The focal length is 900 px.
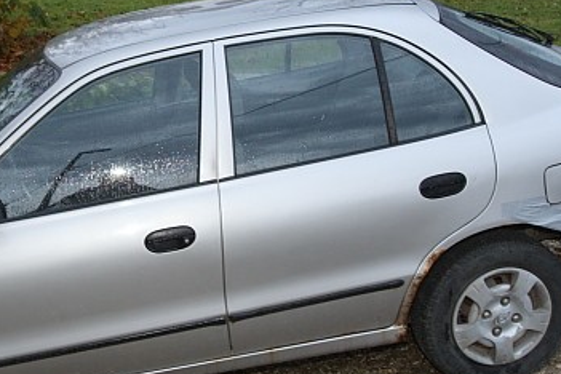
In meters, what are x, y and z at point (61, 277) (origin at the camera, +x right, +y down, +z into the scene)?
(-0.79, 0.33, 3.20)

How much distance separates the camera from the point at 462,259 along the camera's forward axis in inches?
146

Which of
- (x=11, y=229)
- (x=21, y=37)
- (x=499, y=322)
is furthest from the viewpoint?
(x=21, y=37)

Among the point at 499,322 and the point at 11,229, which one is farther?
the point at 499,322

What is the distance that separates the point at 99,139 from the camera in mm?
3366

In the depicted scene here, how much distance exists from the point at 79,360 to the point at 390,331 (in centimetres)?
126

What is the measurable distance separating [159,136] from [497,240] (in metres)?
1.44

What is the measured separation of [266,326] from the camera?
3503mm

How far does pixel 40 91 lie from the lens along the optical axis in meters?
3.37

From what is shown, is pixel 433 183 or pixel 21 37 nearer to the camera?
pixel 433 183

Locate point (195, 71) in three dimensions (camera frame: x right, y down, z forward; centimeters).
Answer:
(-33, -45, 346)

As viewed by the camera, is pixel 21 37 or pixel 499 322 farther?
pixel 21 37

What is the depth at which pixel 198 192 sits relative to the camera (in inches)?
131

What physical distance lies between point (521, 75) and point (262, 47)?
3.55 ft

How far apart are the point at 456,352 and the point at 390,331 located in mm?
295

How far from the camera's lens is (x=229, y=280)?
3.39 metres

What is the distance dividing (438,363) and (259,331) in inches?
31.7

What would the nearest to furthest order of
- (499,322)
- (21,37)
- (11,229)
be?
(11,229)
(499,322)
(21,37)

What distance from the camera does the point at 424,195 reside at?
3556 mm

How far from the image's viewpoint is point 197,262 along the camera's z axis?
131 inches

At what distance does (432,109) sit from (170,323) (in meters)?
1.34

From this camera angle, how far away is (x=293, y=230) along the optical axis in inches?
134

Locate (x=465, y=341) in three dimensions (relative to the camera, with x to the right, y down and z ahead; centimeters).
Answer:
(75, 63, 381)
